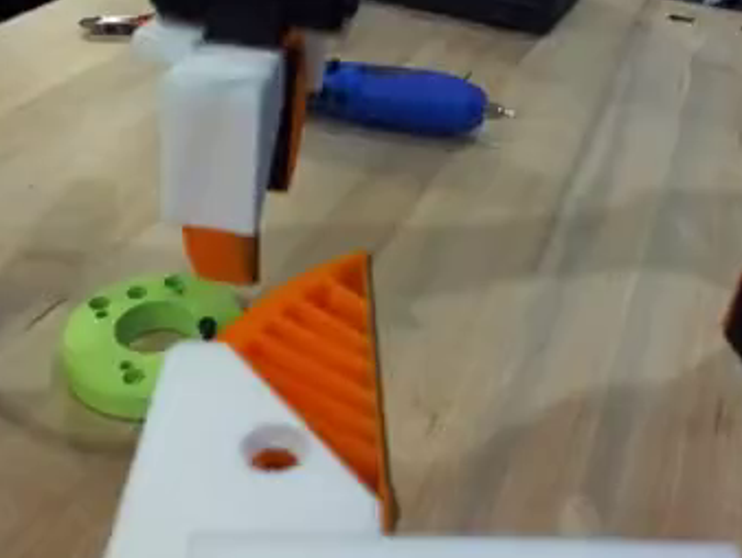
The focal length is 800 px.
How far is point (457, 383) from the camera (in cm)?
39.9
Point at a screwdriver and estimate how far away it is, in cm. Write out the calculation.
Position in the image: (409, 99)
Opposite edges: (398, 131), (406, 67)
Span in pixels = sqrt((406 - 398)**2 + (131 - 67)**2) = 64 px
True span ~ 4.7 cm
Depth = focal length * true span / span in pixels = 800 * 4.7 / 64 = 58.8 cm
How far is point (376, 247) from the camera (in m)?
0.487
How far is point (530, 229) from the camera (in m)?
0.512
